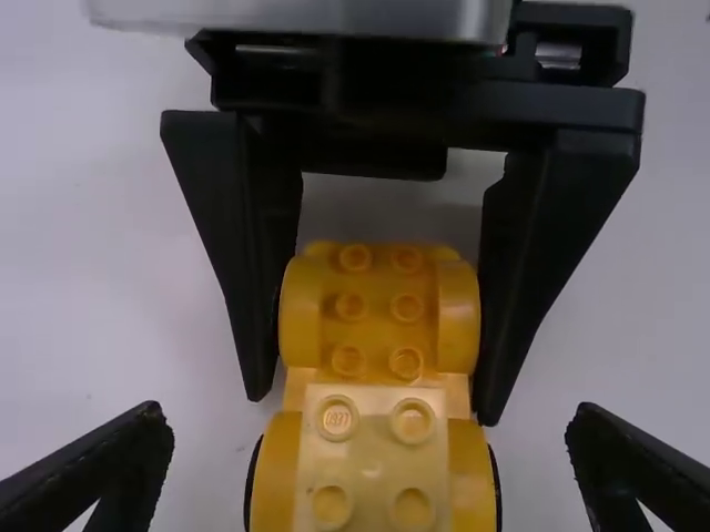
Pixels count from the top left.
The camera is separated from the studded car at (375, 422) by 4 inches.
